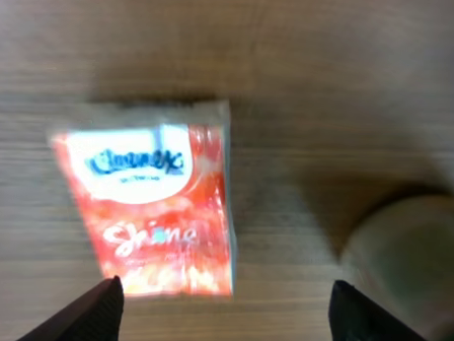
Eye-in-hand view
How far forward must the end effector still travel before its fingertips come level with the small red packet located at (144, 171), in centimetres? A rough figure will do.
The small red packet located at (144, 171) is 2 cm ahead.
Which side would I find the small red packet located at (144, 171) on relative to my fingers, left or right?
Going by the photo, left.
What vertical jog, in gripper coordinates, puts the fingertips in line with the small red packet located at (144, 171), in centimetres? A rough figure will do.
The up/down move of the end effector in its own frame that lines it up with the small red packet located at (144, 171) is 3 cm up.
